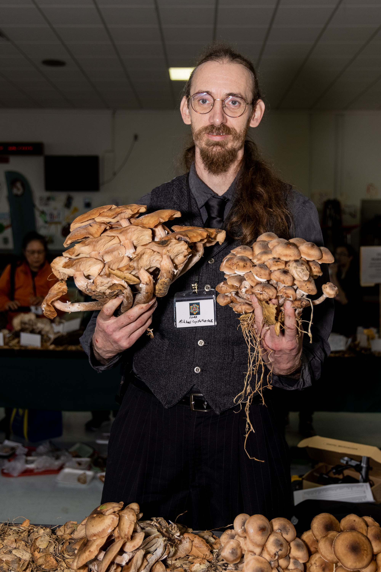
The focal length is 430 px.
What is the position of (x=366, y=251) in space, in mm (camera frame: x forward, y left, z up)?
(4074, -1678, 332)

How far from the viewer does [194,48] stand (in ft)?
16.1

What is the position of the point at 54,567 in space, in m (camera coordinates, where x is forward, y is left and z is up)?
(1.08, 0.34, -0.71)

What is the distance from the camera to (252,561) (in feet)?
3.00

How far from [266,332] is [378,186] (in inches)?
267

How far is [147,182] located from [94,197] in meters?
0.93

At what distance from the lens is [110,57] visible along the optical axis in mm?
5105

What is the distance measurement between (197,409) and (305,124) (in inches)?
263

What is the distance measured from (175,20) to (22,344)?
347 cm

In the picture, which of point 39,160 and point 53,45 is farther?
point 39,160

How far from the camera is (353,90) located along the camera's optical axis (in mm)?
6145

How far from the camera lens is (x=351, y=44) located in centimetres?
479

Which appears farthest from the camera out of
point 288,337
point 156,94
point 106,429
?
point 156,94

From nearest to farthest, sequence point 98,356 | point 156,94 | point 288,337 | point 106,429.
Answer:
point 288,337 < point 98,356 < point 106,429 < point 156,94

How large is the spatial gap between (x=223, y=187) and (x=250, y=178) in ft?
0.38

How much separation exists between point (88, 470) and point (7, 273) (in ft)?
7.14

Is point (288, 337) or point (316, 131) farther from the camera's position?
point (316, 131)

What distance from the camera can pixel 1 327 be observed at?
3816 millimetres

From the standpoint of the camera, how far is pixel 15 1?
3.98 meters

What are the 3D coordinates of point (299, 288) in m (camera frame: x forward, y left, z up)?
(1.06, -0.27, -0.01)

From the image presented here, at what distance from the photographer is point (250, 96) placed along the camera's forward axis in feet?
5.08

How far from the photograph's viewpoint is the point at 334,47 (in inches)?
191

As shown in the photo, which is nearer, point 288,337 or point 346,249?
point 288,337
